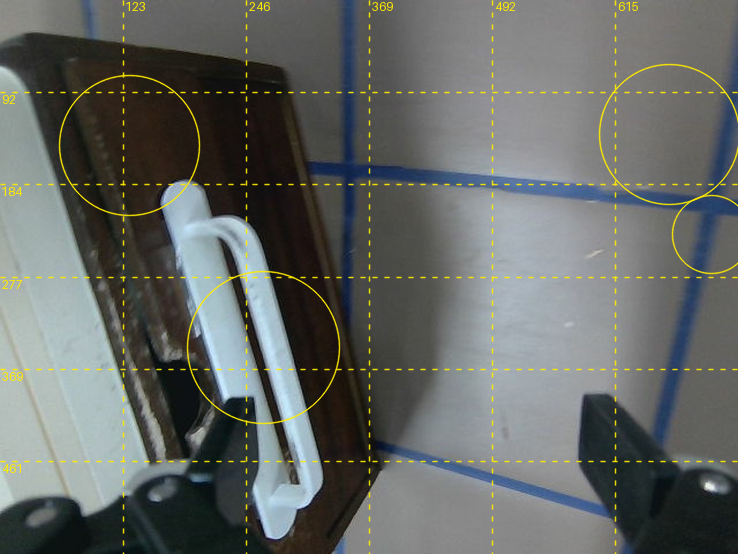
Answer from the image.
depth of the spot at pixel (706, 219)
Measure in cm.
approximately 32.6 centimeters
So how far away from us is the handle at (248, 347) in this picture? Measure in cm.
approximately 29.7 centimeters
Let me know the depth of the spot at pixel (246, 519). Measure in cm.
approximately 30.0 centimeters
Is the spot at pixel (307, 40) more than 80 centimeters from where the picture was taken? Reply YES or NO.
NO
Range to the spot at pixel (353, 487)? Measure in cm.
approximately 42.6 centimeters
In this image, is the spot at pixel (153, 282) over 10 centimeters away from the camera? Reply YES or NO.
YES
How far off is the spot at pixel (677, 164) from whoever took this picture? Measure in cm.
approximately 32.3 centimeters
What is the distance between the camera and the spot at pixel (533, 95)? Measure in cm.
approximately 34.1 centimeters
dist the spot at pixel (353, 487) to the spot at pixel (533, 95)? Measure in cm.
approximately 31.7 centimeters
